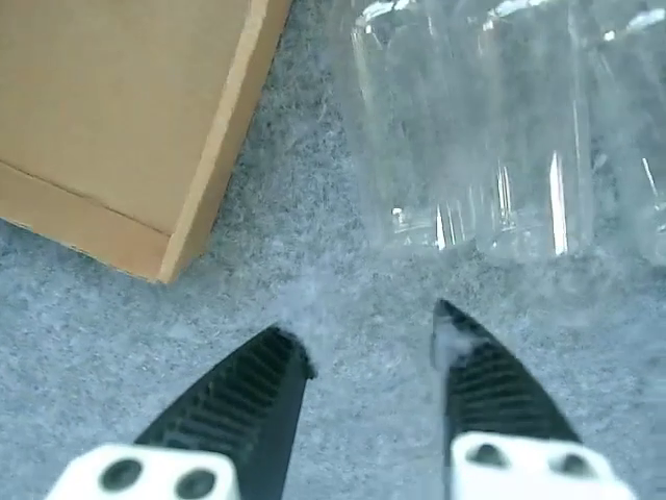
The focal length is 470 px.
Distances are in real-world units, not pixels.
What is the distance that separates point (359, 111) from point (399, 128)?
0.018m

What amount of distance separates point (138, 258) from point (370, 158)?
101mm

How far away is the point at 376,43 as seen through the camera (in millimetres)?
184

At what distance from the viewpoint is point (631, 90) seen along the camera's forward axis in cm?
18.1

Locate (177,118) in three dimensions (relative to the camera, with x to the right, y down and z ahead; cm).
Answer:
(-6.5, -5.5, 19.7)

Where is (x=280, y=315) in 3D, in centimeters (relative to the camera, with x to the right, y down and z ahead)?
(-2.4, 3.1, 22.0)

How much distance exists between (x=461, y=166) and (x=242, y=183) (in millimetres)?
93

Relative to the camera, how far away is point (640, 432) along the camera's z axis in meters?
0.223

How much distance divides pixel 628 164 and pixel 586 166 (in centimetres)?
1.6

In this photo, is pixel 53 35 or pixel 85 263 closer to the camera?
pixel 53 35

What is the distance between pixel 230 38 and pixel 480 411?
0.165m

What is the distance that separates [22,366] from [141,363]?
6.4 cm

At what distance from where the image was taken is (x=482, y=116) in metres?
0.188

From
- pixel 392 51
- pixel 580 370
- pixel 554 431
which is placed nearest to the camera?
pixel 554 431

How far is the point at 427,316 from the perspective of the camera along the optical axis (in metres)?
0.214

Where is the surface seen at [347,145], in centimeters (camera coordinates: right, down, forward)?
(0.6, -4.3, 19.6)

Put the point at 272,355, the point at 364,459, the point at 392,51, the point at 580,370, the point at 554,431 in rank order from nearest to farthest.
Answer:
the point at 554,431, the point at 272,355, the point at 392,51, the point at 580,370, the point at 364,459

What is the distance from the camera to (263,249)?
0.212m

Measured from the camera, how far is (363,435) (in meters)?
0.236

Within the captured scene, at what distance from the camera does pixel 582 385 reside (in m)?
0.218

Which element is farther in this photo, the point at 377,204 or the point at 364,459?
the point at 364,459

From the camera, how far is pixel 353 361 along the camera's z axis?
224mm
